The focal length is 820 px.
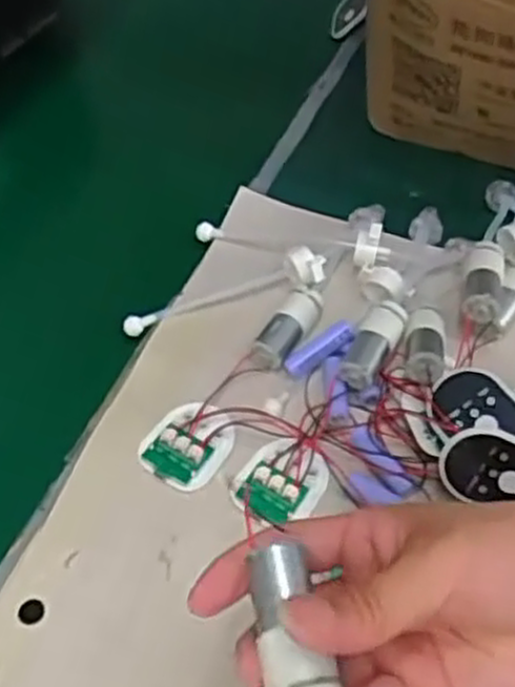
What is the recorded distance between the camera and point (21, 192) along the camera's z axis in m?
0.880

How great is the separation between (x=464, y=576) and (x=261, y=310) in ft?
1.056

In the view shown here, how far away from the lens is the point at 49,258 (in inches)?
36.41

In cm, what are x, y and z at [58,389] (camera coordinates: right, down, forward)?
(-23.3, 5.3, 97.9)

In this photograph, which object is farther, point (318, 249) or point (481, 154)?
point (481, 154)

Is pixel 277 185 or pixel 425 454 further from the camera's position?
pixel 277 185

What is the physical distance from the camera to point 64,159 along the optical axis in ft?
2.937

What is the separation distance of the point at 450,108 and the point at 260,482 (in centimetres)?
32.8

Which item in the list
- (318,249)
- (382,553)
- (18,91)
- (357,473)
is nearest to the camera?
(382,553)

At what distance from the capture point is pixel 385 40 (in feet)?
1.985

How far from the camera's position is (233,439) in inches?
19.97

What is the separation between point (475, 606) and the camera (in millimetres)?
292

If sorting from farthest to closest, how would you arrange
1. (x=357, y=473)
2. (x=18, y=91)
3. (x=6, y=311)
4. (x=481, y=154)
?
(x=6, y=311)
(x=18, y=91)
(x=481, y=154)
(x=357, y=473)

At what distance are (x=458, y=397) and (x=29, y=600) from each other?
0.877 ft

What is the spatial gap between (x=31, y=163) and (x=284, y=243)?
15.01 inches

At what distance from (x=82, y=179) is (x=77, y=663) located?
0.598 m

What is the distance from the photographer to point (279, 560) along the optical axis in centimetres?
30.5

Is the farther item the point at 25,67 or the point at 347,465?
the point at 25,67

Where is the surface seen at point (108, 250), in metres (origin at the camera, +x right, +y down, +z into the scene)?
(-0.169, -0.107, 0.943)

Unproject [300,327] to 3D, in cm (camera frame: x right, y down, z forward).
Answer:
(2.9, -1.1, 54.8)

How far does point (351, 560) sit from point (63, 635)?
19.2 cm

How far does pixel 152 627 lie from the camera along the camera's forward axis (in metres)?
0.442

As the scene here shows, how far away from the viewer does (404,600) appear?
0.942 feet
